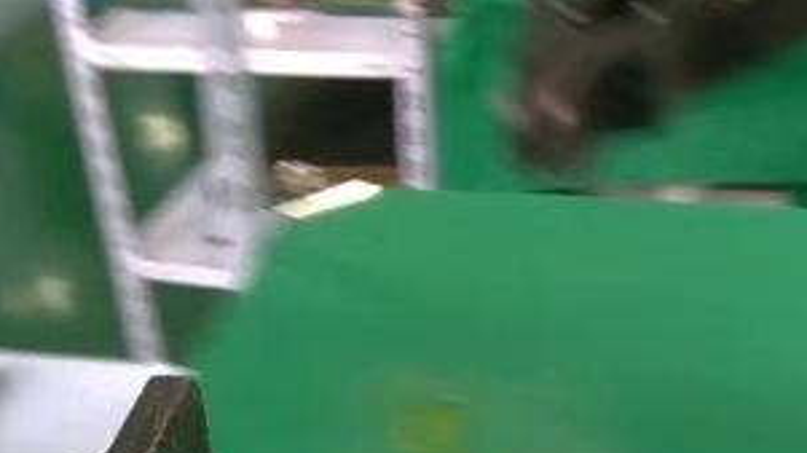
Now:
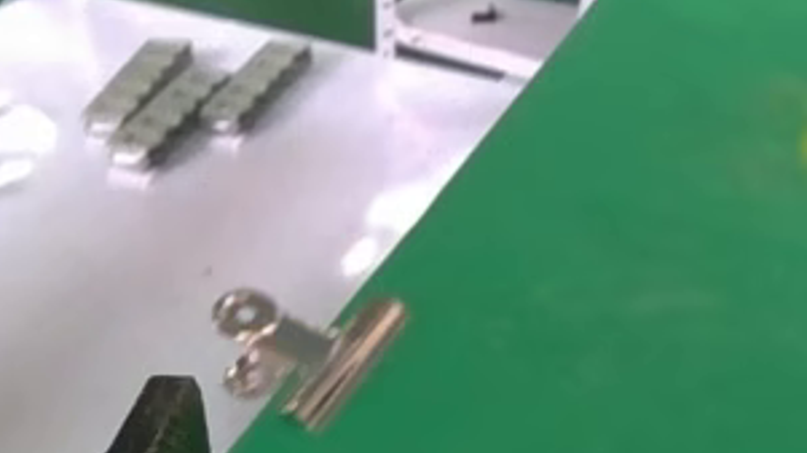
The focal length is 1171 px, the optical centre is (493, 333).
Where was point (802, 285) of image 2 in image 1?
out of view
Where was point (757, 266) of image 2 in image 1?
out of view
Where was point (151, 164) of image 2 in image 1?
out of view
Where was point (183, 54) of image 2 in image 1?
out of view
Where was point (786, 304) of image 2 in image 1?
out of view
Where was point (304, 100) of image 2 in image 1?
out of view
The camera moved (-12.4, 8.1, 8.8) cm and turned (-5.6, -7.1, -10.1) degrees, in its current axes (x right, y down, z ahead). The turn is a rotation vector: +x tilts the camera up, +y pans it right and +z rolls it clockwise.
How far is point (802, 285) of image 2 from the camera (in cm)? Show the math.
Match in image 1: out of view, so can't triangulate
Estimated depth ≈ 48.2 cm
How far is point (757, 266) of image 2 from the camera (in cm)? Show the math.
Match in image 1: out of view, so can't triangulate
Estimated depth ≈ 49.1 cm
